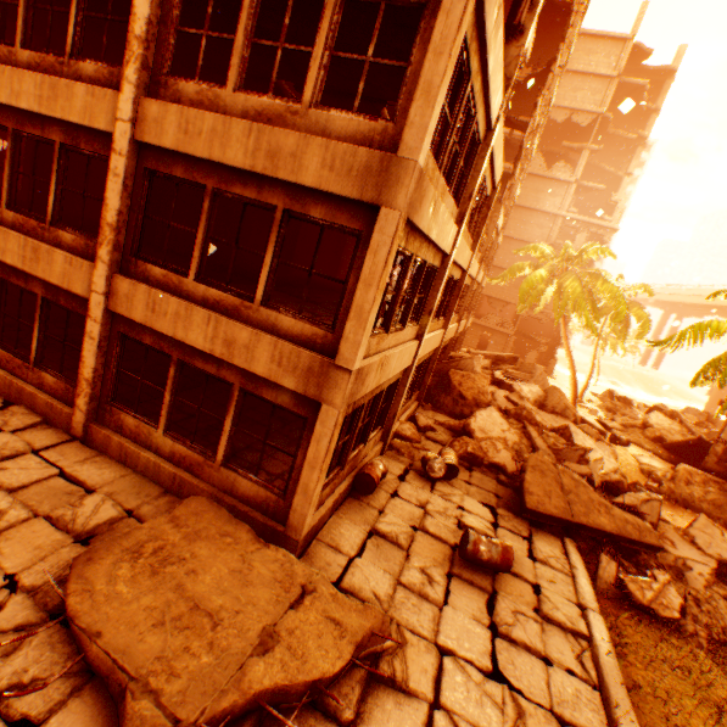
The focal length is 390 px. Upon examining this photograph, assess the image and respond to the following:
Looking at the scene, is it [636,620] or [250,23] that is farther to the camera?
[636,620]

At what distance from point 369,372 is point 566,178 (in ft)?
131

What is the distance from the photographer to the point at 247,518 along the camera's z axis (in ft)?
22.5

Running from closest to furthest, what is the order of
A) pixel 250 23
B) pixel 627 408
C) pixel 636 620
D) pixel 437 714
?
1. pixel 437 714
2. pixel 250 23
3. pixel 636 620
4. pixel 627 408

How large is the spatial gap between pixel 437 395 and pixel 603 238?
1230 inches

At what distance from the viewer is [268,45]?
574 centimetres

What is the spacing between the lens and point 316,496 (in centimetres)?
650

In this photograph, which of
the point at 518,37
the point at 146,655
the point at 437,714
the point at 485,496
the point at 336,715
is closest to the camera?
the point at 146,655

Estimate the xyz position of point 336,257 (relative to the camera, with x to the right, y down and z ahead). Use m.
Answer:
(-1.48, -5.89, 21.38)

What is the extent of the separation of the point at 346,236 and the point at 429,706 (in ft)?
64.3

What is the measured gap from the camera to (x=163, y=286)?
6935mm

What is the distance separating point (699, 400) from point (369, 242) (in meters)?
95.5

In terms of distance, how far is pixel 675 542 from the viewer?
11663mm

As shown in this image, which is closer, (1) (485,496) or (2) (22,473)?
(2) (22,473)

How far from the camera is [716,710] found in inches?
251

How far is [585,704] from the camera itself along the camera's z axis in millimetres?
5718

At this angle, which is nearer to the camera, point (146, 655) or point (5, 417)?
point (146, 655)

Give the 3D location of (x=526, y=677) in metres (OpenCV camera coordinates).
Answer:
(2.41, 4.63, 5.88)

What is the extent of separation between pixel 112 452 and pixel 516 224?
40.8 m

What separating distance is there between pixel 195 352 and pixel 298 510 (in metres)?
3.27

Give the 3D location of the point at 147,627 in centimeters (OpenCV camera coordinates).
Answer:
(-239, 292, 441)

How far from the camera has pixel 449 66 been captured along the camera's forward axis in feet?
16.0

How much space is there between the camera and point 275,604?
5190mm
